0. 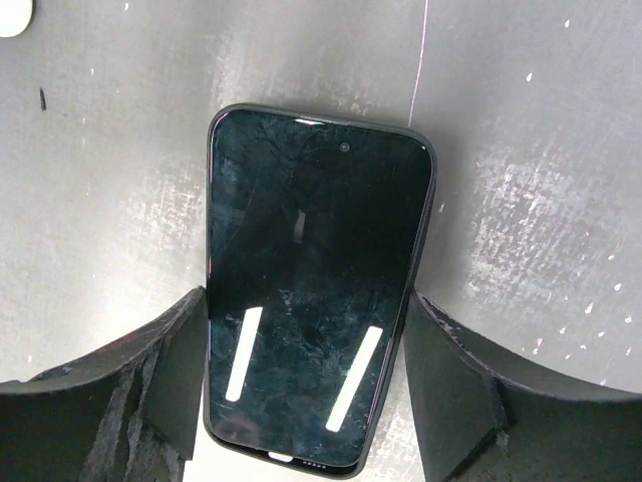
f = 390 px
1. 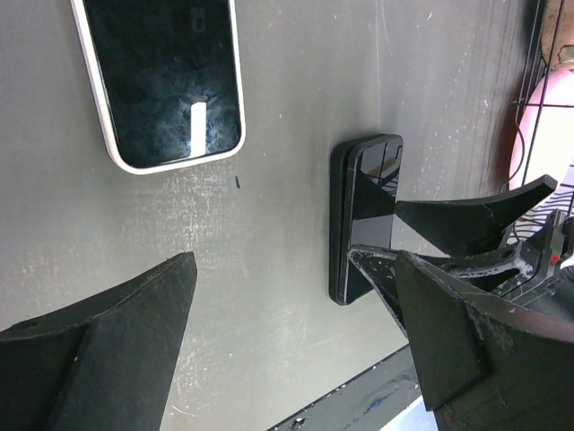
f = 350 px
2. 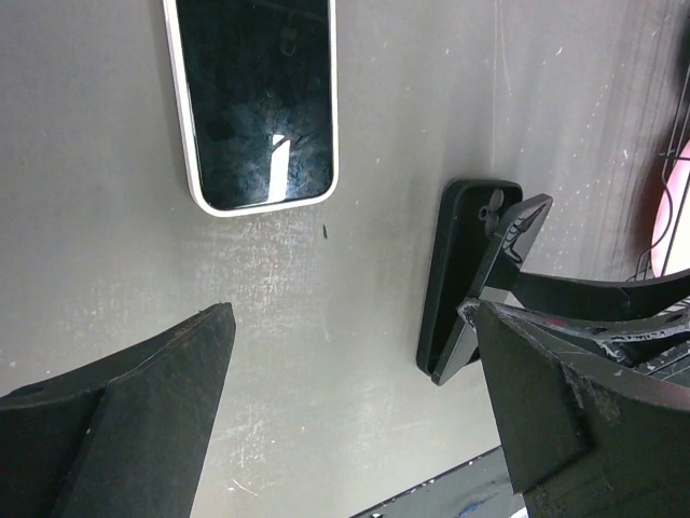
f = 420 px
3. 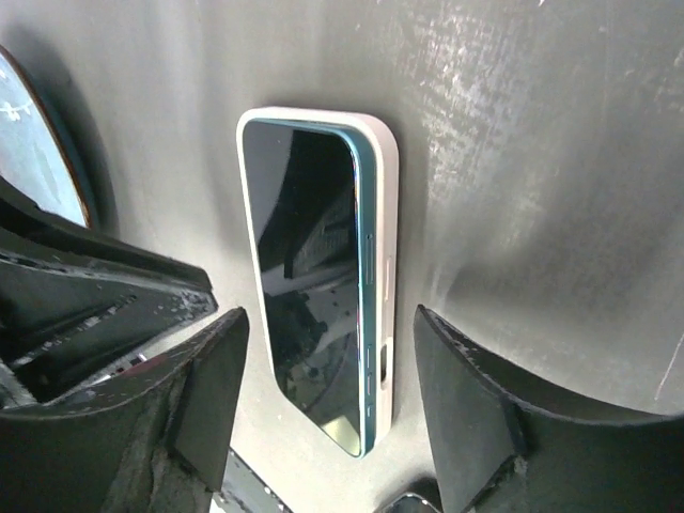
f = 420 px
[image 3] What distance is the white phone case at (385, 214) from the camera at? about 145mm
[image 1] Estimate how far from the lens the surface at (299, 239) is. about 280mm
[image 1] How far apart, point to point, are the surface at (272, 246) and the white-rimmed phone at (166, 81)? about 136mm
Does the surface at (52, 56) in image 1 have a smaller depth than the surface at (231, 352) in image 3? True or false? false
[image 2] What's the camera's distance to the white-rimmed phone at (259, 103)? about 191mm
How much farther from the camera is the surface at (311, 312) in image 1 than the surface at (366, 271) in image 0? 184mm
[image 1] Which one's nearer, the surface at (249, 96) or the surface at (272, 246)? the surface at (249, 96)
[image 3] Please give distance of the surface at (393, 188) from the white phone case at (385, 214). about 9mm
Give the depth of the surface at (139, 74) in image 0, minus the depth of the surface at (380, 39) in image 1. -130mm
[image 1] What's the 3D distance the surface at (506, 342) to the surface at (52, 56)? about 194mm
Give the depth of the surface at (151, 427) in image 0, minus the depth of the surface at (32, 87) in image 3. -189mm
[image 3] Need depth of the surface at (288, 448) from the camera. about 286mm
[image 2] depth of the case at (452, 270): about 299mm
